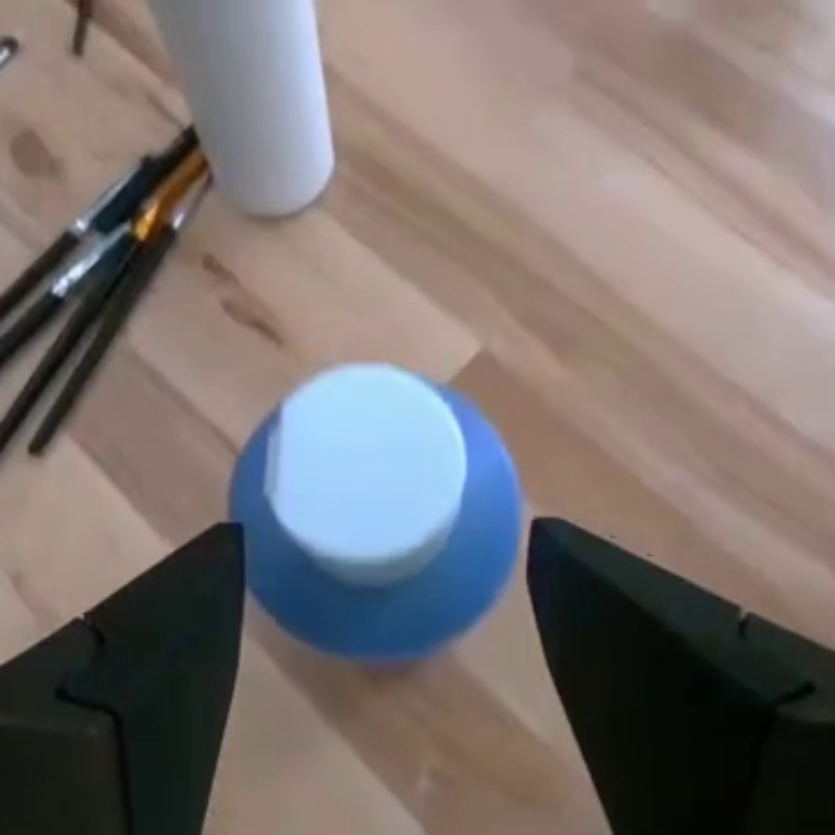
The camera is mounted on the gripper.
Input: Need the left-right offset of the blue bottle @ x=372, y=520 wrt the fingertips. (Unit: m)
Output: 0.005 m left.
